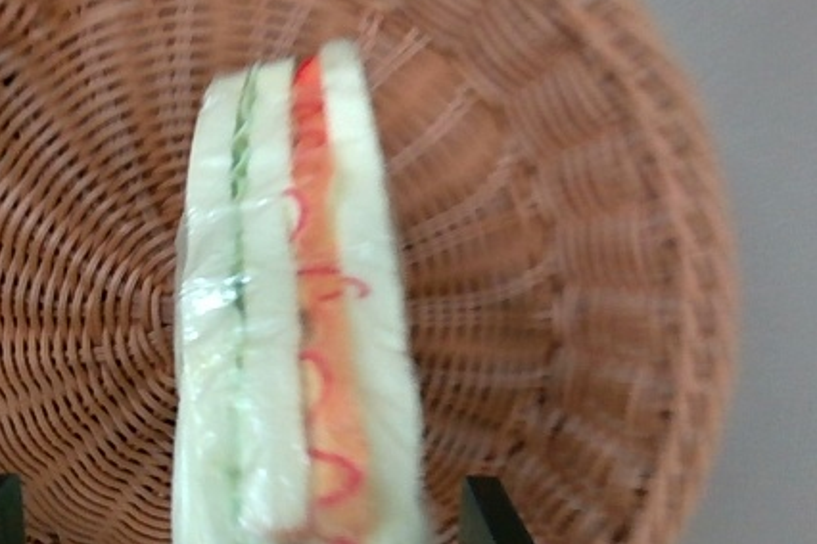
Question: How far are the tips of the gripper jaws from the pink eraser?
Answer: No pink eraser visible

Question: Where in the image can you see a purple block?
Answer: Not in this picture

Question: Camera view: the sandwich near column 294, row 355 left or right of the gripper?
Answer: Right

